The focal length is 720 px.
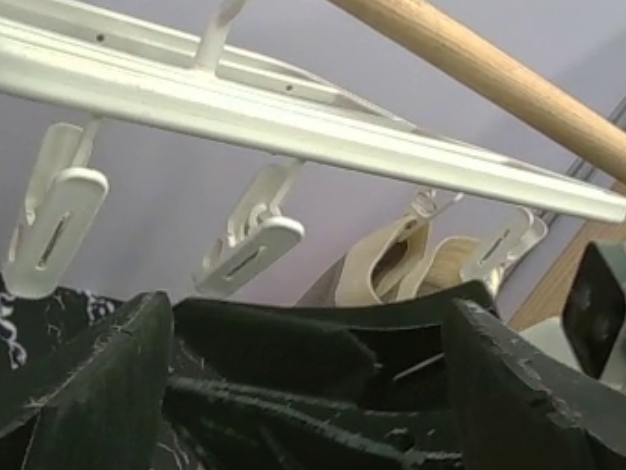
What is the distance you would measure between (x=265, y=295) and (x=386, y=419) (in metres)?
0.924

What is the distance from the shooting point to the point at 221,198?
100.7 centimetres

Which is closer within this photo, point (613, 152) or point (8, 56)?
point (8, 56)

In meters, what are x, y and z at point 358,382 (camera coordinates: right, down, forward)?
(0.017, 0.057, 0.279)

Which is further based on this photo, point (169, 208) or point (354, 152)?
point (169, 208)

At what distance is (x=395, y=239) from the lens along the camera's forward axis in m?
0.436

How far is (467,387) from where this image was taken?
5.05 inches

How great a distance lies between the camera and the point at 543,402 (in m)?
0.092

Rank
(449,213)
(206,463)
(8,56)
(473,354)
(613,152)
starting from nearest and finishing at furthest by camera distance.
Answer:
1. (473,354)
2. (8,56)
3. (206,463)
4. (613,152)
5. (449,213)

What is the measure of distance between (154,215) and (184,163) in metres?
0.089

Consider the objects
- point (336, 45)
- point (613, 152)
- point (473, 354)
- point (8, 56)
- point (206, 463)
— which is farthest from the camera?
point (336, 45)

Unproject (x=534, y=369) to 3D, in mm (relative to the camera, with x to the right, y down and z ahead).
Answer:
(32, 20, 106)

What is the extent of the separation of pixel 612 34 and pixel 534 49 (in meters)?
0.143

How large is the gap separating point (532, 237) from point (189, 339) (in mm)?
216

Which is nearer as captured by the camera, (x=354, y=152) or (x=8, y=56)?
(x=8, y=56)

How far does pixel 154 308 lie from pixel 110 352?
0.029m

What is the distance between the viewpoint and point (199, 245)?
3.420 ft

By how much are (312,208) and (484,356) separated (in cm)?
95.6

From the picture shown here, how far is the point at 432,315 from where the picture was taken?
0.279 meters

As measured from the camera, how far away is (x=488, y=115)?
42.86 inches

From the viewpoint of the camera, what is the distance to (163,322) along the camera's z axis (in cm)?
14.1

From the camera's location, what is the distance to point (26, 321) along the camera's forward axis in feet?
2.949

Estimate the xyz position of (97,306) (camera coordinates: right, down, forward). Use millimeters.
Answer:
(-299, 98, 1004)
